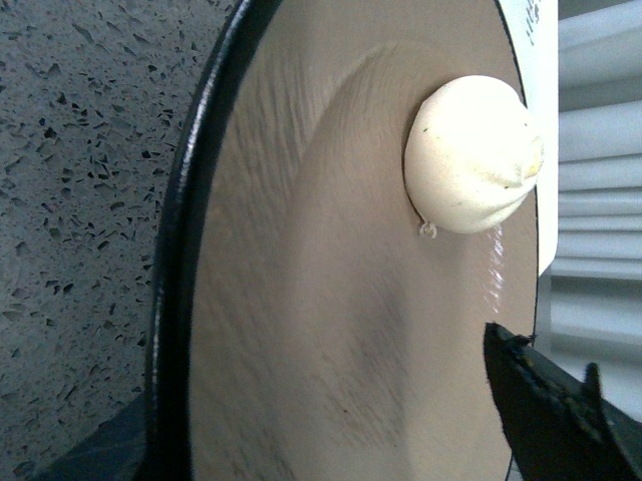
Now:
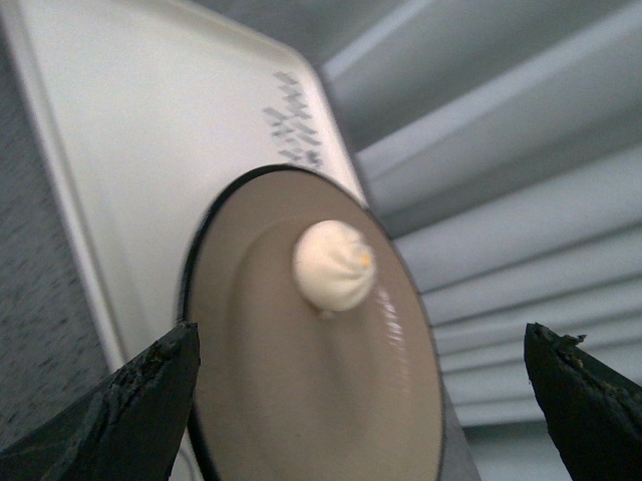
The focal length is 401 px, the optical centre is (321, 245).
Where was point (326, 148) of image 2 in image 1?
[543, 7]
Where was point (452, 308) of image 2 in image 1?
[586, 179]
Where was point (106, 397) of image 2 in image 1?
on the gripper
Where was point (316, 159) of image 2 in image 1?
[537, 14]
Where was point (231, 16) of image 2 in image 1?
out of view
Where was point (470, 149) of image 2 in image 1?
out of view
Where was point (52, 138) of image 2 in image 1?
out of view
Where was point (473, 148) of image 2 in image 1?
out of view
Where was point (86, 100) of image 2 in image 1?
out of view
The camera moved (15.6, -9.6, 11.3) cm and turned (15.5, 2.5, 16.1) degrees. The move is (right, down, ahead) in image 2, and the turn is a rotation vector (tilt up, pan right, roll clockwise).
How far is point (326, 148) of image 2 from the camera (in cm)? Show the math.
Same point in image 1: (543, 7)
Lens distortion: small
Without the rotation = (543, 7) rotated by (-15.5, -2.5, -16.1) degrees = (446, 97)
Shift in x = 446 - 326 = 120 px
Pixels from centre = 446 - 321 = 125 px
Depth = (focal length · move right - pixels from centre · move ahead) / shift = (401 · 15.6 - 125 · 11.3) / 120 = (6255.6 - 1412.5) / 120 = 4843.1 / 120 = 40.4 cm
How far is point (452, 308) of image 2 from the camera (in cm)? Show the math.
Same point in image 1: (586, 179)
Lens distortion: small
Without the rotation = (586, 179) rotated by (-15.5, -2.5, -16.1) degrees = (542, 222)
Shift in x = 542 - 452 = 90 px
Pixels from centre = 542 - 321 = 221 px
Depth = (focal length · move right - pixels from centre · move ahead) / shift = (401 · 15.6 - 221 · 11.3) / 90 = (6255.6 - 2497.3) / 90 = 3758.3 / 90 = 41.8 cm
